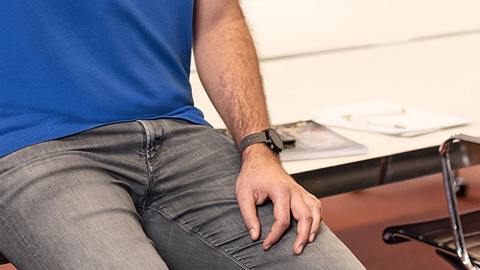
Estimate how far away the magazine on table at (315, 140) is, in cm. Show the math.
Edges: (280, 157), (367, 149)
Physical size ≈ 15.2 cm
Size in pixels = √((367 − 280)² + (157 − 149)²) = 87 px
Focal length ≈ 1210 px
Depth = focal length × physical size / size in pixels = 1210 × 15.2 / 87 = 211.4 cm
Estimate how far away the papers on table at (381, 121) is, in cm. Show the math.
Edges: (312, 113), (469, 122)
Physical size ≈ 30.0 cm
Size in pixels = √((469 − 312)² + (122 − 113)²) = 157 px
Depth = focal length × physical size / size in pixels = 1210 × 30.0 / 157 = 231.2 cm
